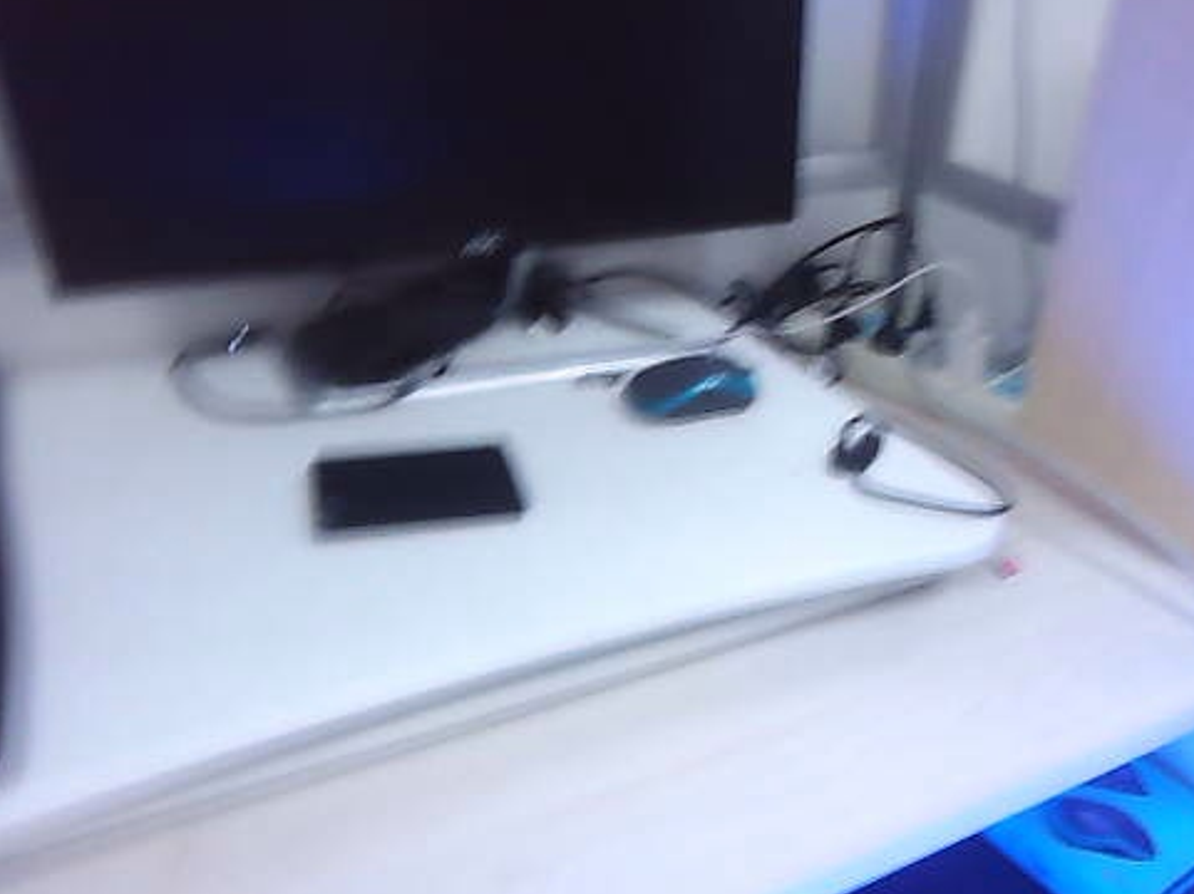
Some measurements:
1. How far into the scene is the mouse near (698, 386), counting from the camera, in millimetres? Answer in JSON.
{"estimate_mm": 795}
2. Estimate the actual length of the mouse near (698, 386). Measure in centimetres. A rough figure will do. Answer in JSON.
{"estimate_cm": 9}
